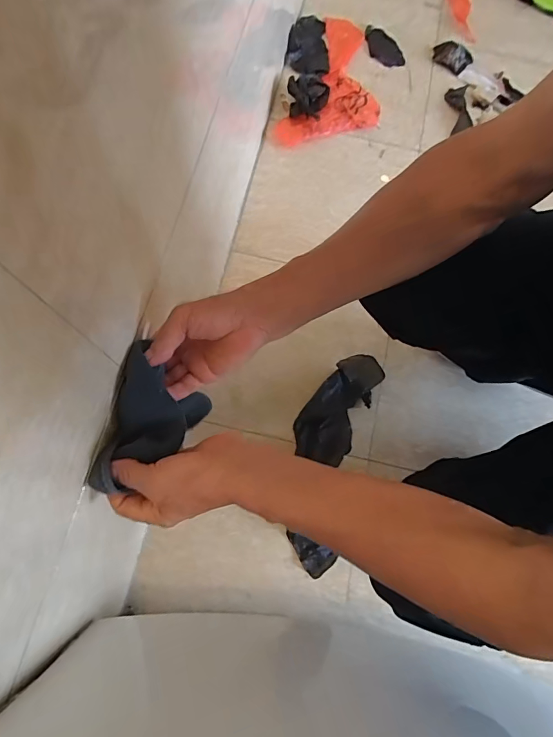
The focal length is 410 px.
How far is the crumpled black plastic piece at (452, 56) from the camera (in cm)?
81.9
